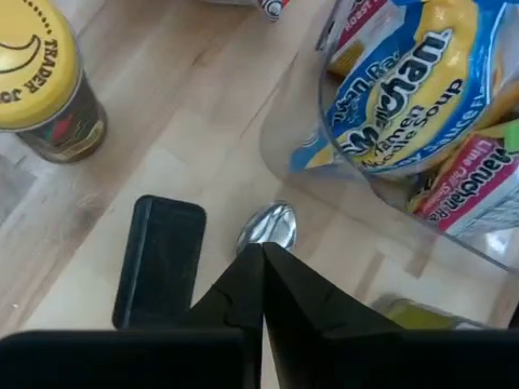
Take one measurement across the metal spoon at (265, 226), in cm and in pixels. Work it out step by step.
Physical size ≈ 3.6 cm
Opposite edges: (242, 228), (297, 225)
Size in pixels = √((297 − 242)² + (228 − 225)²) = 55 px
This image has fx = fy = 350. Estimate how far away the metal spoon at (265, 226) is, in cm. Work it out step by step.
Distance = focal length × physical size ÷ size in pixels = 350 × 3.6 ÷ 55 = 22.9 cm
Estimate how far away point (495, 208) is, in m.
0.205
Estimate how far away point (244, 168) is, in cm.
24.1
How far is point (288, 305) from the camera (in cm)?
7.4
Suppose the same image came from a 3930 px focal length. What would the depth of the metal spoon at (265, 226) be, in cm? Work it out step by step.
Distance = focal length × physical size ÷ size in pixels = 3930 × 3.6 ÷ 55 = 257.2 cm
